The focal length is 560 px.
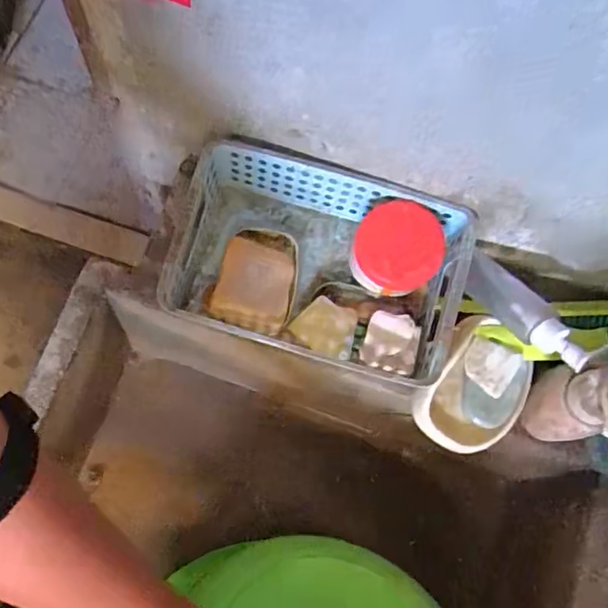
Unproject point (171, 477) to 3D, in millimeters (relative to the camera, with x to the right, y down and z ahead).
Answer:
(-171, 223, 696)

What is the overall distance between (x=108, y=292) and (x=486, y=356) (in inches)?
14.95

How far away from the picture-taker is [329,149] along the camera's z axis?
1.782 ft

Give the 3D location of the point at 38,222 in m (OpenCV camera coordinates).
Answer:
(-0.652, -0.199, 1.358)

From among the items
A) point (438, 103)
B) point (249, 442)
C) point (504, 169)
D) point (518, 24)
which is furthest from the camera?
point (249, 442)

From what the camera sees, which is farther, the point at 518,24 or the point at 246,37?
the point at 246,37

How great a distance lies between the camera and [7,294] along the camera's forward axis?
4.436ft

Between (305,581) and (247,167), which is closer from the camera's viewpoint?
(305,581)

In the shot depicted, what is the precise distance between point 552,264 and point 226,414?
1.357 feet

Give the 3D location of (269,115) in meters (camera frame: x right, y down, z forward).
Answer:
(-0.033, -0.167, 0.522)

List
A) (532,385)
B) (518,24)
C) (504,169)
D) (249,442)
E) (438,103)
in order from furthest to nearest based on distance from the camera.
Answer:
1. (249,442)
2. (532,385)
3. (504,169)
4. (438,103)
5. (518,24)

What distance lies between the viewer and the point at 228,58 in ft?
1.576

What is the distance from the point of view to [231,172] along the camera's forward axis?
22.92 inches

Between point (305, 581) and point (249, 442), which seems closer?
point (305, 581)

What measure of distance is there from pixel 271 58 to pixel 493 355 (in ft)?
1.062

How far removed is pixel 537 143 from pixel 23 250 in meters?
1.248

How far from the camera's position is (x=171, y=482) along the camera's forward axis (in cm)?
69.5

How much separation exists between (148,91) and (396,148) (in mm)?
247

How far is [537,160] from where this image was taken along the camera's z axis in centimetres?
47.8

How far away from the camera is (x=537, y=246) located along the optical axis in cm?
56.3

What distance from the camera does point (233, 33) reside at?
0.464 meters

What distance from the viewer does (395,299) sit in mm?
589

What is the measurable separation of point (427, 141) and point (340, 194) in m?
0.108
